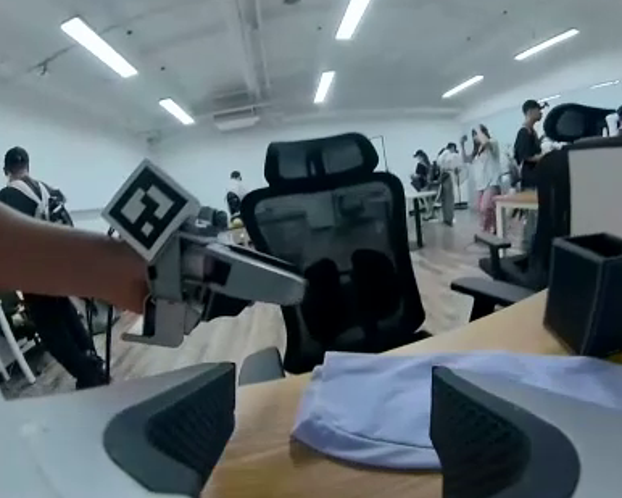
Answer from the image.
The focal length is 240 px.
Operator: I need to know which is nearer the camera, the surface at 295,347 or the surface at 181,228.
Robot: surface at 181,228
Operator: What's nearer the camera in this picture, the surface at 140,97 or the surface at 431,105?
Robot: surface at 140,97
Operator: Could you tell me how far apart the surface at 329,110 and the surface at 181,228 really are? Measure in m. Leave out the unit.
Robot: 5.99
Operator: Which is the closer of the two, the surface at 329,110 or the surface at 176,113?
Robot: surface at 176,113
